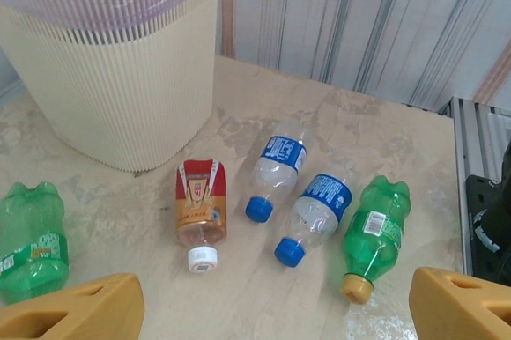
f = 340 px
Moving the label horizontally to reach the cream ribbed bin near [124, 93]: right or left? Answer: left
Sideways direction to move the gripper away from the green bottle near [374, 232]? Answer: left
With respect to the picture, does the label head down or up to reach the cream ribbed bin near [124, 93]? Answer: up
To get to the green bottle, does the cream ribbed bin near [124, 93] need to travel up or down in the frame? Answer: down
